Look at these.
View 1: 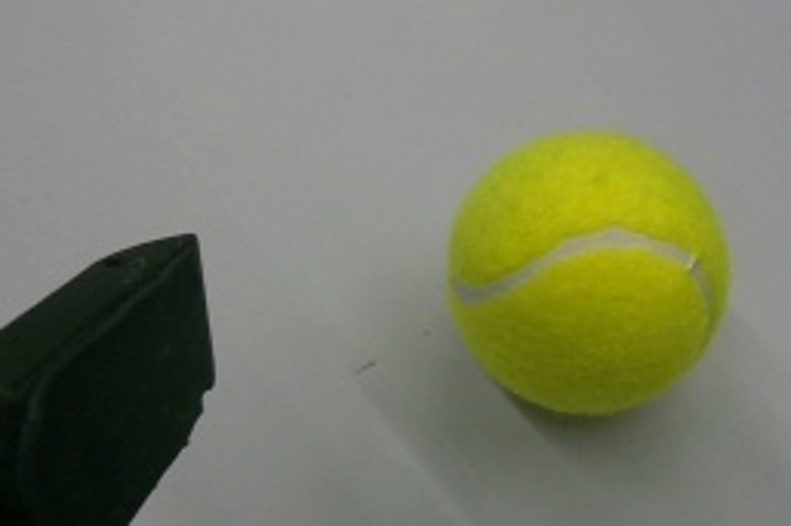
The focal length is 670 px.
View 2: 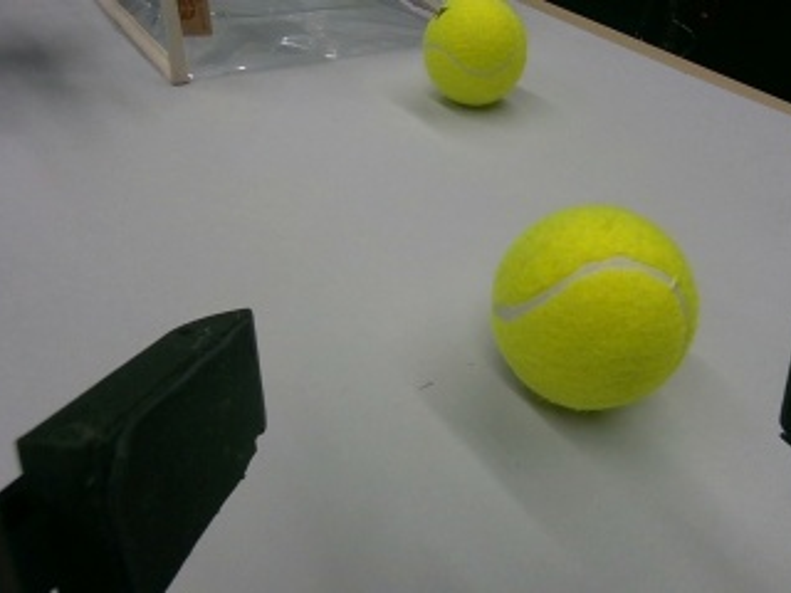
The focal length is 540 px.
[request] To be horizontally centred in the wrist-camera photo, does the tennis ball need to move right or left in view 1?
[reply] Left
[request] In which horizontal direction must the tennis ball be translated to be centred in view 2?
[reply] Left
